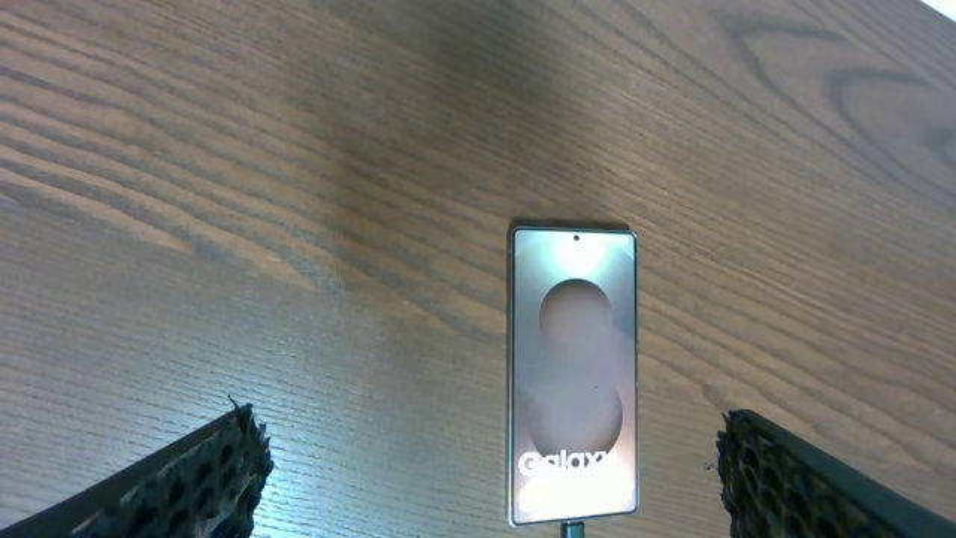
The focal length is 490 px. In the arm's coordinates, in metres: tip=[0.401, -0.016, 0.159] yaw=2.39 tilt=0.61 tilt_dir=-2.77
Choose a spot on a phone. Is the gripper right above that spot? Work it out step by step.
Phone: at (572, 278)
Spot straight below the gripper: (387, 361)
Gap right in the picture ≈ 0.101 m
Gap up in the picture ≈ 0.045 m
Picture right, in the arm's axes = (cos(yaw), sin(yaw)) = (cos(2.39), sin(2.39)) = (-0.731, 0.683)
Picture up, in the arm's axes = (-sin(yaw), cos(yaw)) = (-0.683, -0.731)
Move = gap right × picture right + gap up × picture up = 0.101 × (-0.731, 0.683) + 0.045 × (-0.683, -0.731) = (-0.105, 0.036) m
Target = tip + move = (0.401, -0.016) + (-0.105, 0.036) = (0.296, 0.020) m
Distance to move = √((-0.105)² + 0.036²) = 0.111 m
Lined up (within 0.02 m)? 0.111 ≥ 0.02, so no
